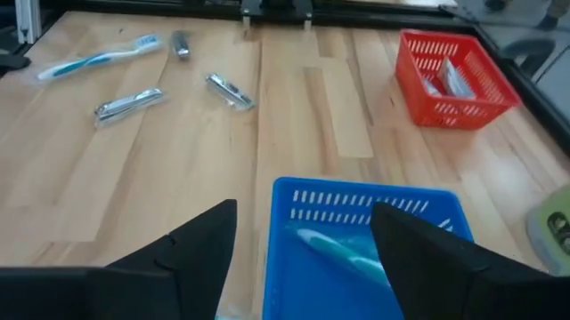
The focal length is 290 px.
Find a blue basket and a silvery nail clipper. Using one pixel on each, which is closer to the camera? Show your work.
Blue basket: at (313, 292), depth ≈ 23.5 cm
Silvery nail clipper: at (113, 110), depth ≈ 33.5 cm
Depths: 23.5 < 33.5
Closer: blue basket
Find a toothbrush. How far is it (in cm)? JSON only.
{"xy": [147, 44], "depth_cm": 42.7}
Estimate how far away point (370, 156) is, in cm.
33.5
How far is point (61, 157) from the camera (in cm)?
29.9
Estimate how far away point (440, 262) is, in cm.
6.7
